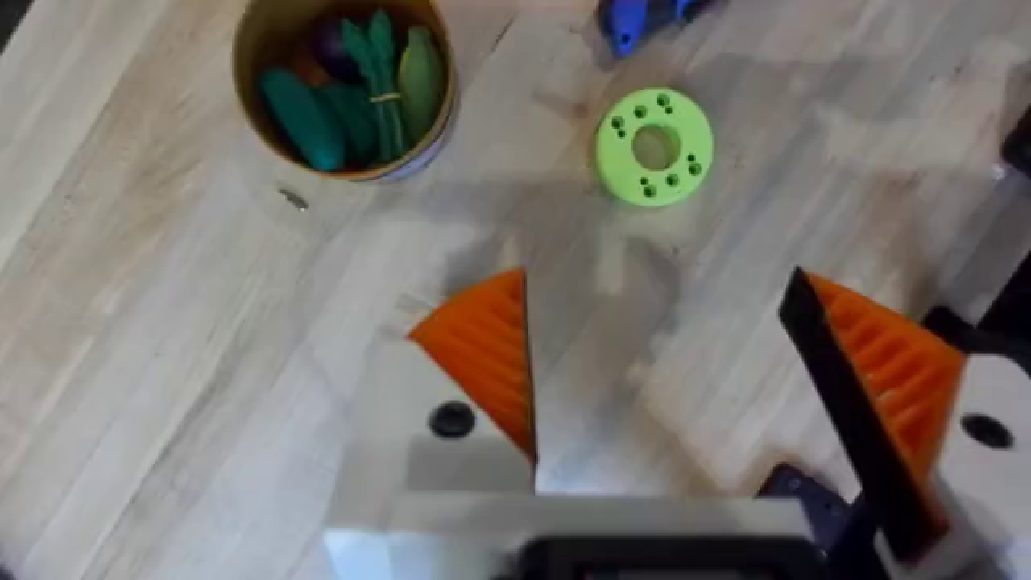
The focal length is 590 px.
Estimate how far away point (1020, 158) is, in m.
0.453
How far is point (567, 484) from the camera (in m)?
0.474
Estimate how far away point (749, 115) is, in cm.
47.1
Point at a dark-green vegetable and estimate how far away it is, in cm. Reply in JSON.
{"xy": [298, 116], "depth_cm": 38.9}
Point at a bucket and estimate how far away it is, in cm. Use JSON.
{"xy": [343, 81], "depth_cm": 43.2}
